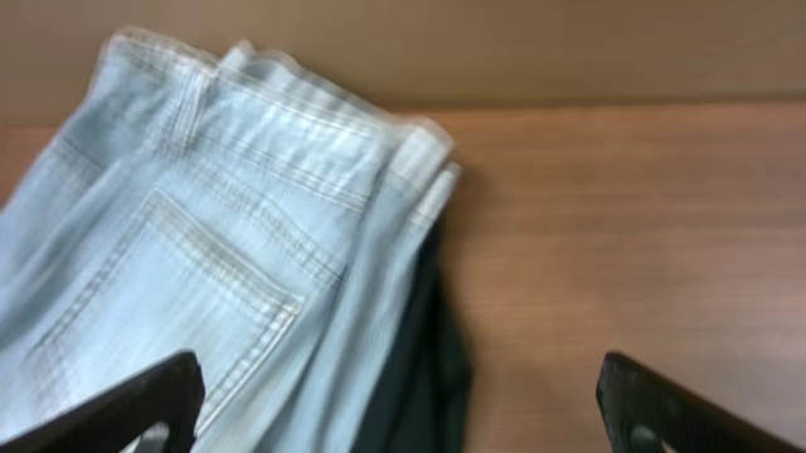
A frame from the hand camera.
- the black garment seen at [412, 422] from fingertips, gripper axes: 1cm to the right / 13cm down / 9cm forward
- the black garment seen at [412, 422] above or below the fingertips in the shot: below
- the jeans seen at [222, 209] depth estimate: 24cm
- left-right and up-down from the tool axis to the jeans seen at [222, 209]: 11cm to the left / 2cm down
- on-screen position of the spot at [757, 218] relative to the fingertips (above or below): above
